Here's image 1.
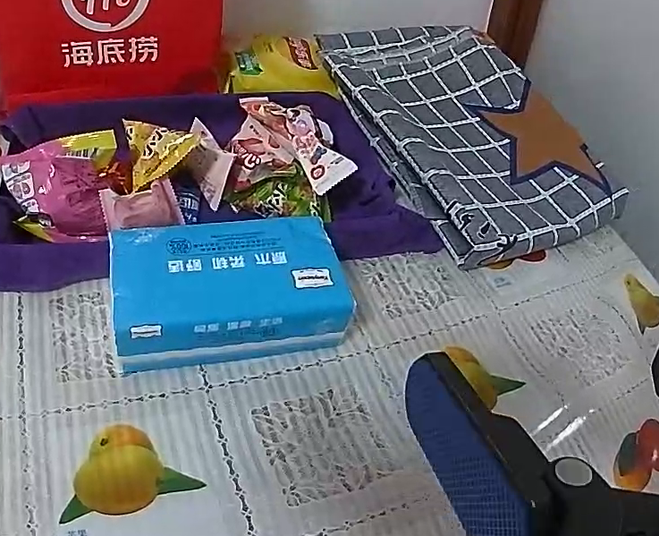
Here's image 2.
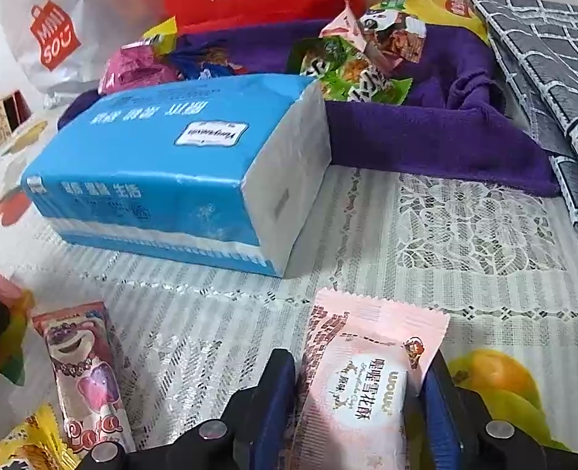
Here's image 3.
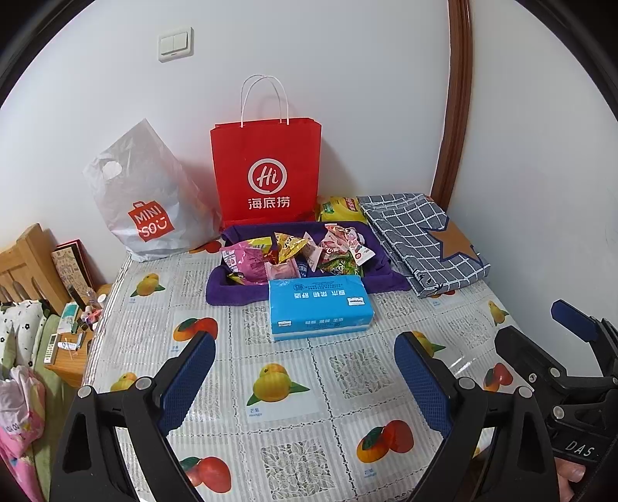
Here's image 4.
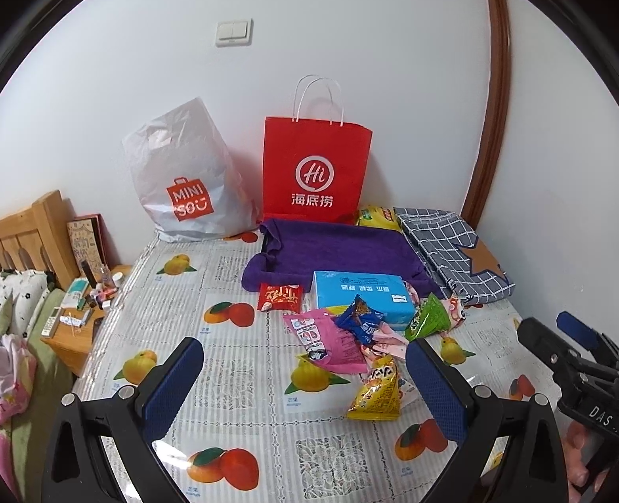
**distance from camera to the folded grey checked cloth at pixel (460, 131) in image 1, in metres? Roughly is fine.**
about 0.59 metres

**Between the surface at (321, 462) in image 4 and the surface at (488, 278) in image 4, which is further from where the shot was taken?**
the surface at (488, 278) in image 4

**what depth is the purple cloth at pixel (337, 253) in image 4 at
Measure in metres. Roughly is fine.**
about 0.54 metres

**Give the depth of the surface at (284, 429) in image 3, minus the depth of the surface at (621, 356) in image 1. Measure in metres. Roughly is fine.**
-0.18 metres

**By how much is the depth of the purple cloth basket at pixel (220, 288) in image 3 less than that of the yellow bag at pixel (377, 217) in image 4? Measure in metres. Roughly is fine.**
0.24 metres

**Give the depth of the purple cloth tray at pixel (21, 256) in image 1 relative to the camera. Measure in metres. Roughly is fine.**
about 0.35 metres

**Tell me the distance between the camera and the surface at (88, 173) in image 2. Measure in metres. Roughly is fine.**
about 0.14 metres

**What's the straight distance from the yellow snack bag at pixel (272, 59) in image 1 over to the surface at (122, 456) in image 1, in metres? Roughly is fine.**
about 0.46 metres

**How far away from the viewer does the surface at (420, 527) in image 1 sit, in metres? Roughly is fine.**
about 0.31 metres

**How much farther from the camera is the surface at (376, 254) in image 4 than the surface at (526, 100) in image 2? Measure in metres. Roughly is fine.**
0.33 metres

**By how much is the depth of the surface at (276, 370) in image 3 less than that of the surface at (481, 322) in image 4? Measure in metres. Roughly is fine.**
0.08 metres

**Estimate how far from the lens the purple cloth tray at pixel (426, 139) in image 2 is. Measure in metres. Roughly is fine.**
about 0.17 metres

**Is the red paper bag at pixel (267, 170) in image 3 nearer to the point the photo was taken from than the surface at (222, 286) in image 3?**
nope

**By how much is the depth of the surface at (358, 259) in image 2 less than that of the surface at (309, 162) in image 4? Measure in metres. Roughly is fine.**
0.35 metres

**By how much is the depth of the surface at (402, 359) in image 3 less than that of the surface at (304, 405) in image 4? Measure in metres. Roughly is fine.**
0.15 metres

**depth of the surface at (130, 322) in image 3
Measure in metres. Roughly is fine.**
about 0.36 metres

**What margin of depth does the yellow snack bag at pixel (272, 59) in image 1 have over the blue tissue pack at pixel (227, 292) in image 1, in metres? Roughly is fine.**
about 0.25 metres

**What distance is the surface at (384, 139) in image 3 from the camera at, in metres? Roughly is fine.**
about 0.59 metres

